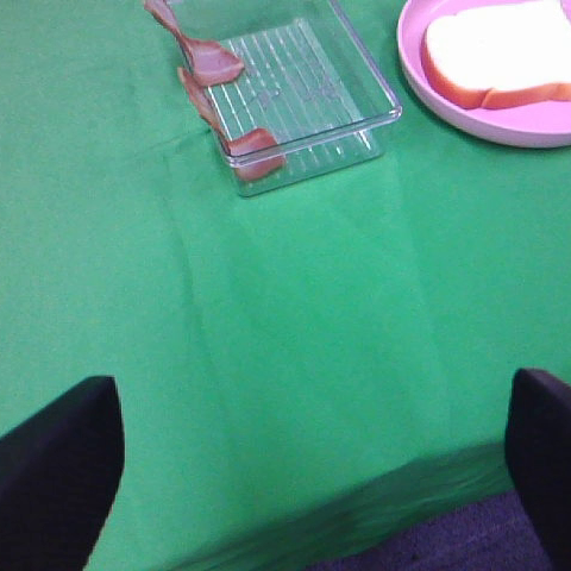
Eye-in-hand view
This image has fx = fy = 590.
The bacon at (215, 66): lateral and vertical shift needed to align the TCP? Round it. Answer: 8 centimeters left, 5 centimeters up
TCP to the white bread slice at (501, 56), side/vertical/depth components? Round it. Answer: 16 centimeters right, 6 centimeters up, 40 centimeters forward
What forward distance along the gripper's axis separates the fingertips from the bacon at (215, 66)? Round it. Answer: 43 centimeters
